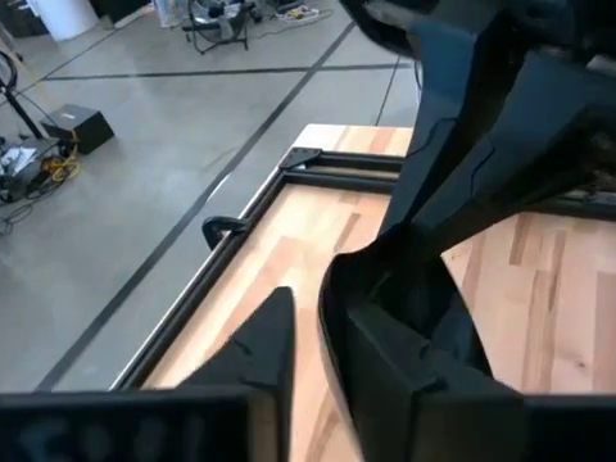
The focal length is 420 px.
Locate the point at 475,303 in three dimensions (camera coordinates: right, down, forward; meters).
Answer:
(0.190, 0.083, 0.484)

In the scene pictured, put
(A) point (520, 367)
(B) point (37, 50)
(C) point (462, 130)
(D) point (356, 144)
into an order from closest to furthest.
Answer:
1. (C) point (462, 130)
2. (A) point (520, 367)
3. (D) point (356, 144)
4. (B) point (37, 50)

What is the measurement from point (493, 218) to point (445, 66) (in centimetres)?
5.1

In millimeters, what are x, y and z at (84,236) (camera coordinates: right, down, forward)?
(-1278, 33, 2281)

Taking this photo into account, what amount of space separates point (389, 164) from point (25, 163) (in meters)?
2.988

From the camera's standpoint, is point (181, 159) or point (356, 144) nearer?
point (356, 144)

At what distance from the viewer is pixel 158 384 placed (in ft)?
1.620

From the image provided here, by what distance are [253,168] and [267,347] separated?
7.758ft

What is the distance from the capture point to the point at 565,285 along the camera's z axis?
0.477 metres

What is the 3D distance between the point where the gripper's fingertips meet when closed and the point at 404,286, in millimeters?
43

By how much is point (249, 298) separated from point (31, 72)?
5.364 metres

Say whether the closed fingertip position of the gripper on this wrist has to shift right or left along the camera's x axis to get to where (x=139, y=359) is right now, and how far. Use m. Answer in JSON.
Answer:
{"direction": "left", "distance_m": 0.218}

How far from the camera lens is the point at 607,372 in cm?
40.4

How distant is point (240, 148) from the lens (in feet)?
8.448

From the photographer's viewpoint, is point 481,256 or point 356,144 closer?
point 481,256

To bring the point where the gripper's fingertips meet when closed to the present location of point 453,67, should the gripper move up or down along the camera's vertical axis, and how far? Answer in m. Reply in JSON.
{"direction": "up", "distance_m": 0.071}

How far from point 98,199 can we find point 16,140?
130.8cm

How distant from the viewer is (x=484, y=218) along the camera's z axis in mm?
136

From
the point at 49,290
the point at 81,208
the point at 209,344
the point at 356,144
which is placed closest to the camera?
the point at 209,344

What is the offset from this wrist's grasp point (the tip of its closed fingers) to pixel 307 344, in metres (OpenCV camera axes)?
(-0.004, 0.114, 0.382)

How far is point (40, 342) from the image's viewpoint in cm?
176.6

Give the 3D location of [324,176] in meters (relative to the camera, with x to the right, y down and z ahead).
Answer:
(0.025, -0.090, 0.694)

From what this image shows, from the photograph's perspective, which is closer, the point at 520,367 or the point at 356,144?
the point at 520,367

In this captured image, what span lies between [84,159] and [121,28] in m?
3.218

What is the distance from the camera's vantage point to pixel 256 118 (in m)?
2.818

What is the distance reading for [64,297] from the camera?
6.379 feet

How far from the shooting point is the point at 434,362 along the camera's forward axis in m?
0.070
